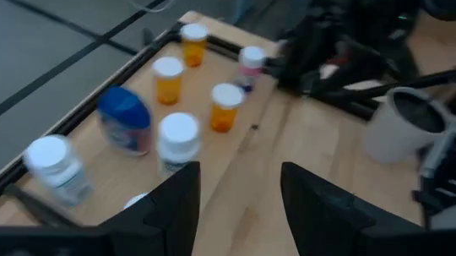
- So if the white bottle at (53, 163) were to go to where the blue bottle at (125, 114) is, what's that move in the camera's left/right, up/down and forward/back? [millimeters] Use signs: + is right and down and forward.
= (55, -51, 48)
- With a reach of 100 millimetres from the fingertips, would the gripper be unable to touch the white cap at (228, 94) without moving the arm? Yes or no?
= Yes
